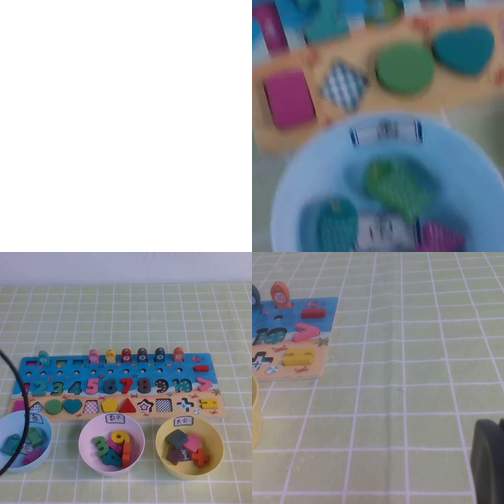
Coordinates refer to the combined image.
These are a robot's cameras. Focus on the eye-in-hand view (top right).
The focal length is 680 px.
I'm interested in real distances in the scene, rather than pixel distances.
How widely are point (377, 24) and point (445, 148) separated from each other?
0.334 feet

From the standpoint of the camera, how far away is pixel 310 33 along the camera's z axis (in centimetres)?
41.1

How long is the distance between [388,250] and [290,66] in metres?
0.123

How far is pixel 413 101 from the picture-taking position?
40.1 centimetres

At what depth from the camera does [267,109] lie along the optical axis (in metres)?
0.392

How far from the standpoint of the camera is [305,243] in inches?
13.92

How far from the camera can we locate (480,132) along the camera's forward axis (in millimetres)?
399

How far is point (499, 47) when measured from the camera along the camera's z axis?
0.420m

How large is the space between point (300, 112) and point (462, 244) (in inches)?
4.57

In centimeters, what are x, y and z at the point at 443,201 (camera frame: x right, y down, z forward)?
(3.5, 4.1, 37.2)

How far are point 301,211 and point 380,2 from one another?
5.83 inches

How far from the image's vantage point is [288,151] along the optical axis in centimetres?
38.6

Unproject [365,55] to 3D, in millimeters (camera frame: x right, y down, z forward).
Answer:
(-8, -43, 411)

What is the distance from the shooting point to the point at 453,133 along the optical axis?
1.161 feet

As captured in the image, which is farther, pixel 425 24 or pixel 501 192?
pixel 425 24
